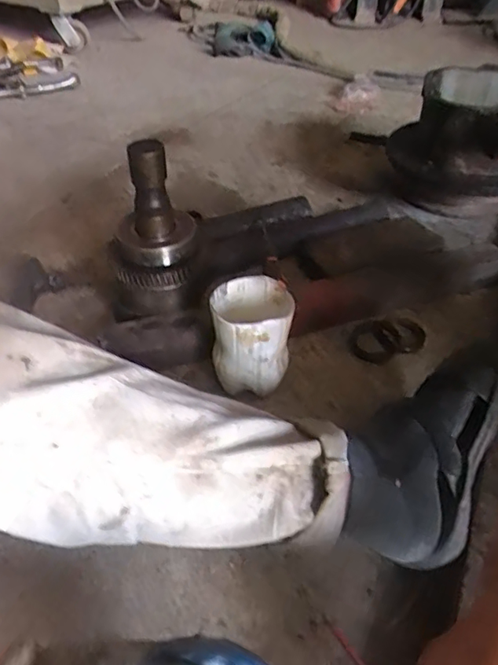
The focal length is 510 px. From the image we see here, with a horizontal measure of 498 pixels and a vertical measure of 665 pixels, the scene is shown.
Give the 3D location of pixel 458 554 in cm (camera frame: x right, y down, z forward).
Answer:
(19.2, 20.4, 47.3)

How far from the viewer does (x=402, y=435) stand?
49.7 cm

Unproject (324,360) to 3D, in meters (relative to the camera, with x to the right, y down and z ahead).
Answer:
(0.105, 0.039, 0.713)

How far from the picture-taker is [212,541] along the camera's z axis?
43.7cm

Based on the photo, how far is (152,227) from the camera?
0.65m

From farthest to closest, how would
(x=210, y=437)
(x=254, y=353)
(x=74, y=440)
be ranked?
(x=254, y=353), (x=210, y=437), (x=74, y=440)

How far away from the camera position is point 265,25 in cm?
230.8

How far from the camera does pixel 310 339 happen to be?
73.6 centimetres

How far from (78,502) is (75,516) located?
12 millimetres

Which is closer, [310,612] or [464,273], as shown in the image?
[310,612]

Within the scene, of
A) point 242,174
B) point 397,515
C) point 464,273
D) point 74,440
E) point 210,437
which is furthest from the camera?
point 242,174

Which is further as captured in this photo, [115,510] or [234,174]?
[234,174]

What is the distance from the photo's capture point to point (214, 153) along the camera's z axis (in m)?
1.27

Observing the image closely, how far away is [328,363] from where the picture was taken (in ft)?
2.34

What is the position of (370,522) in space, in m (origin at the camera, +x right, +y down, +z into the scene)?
(0.106, 0.165, 0.448)

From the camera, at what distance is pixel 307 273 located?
883mm

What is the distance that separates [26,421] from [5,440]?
0.69 inches

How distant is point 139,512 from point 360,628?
8.96 inches

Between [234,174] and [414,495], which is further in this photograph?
[234,174]

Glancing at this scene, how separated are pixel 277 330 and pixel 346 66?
1.77 m

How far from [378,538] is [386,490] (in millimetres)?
44

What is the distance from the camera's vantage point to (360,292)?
2.751 feet

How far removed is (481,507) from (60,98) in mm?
1552
